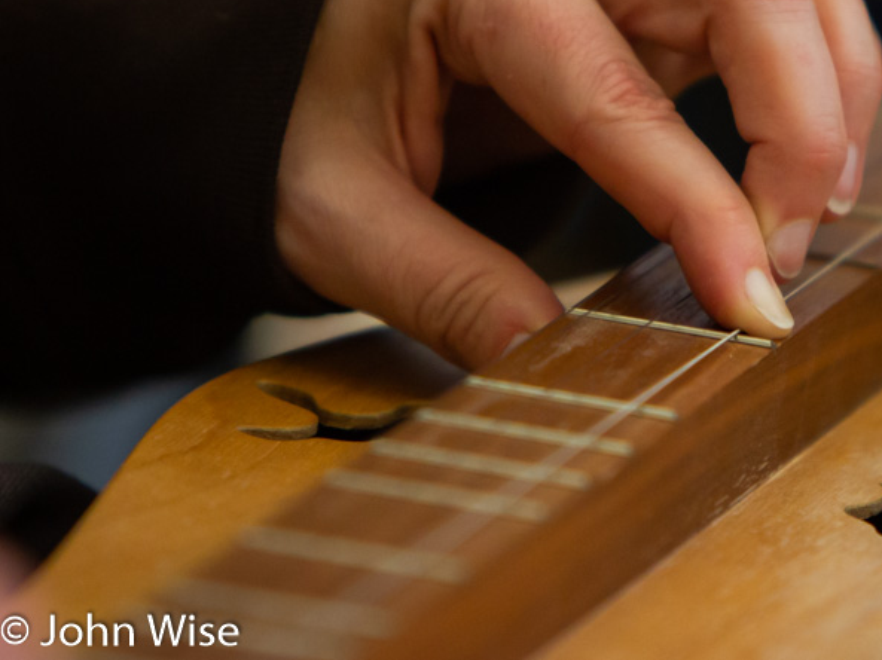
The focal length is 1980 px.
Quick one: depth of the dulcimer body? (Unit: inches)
14.5 inches
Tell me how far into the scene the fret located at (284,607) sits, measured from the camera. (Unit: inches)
11.9 inches
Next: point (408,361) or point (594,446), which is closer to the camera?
Point (594,446)
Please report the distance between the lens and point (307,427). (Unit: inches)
15.5 inches
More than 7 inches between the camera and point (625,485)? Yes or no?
Yes
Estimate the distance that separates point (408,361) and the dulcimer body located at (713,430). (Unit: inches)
3.6 inches
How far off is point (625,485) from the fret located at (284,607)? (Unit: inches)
2.6 inches
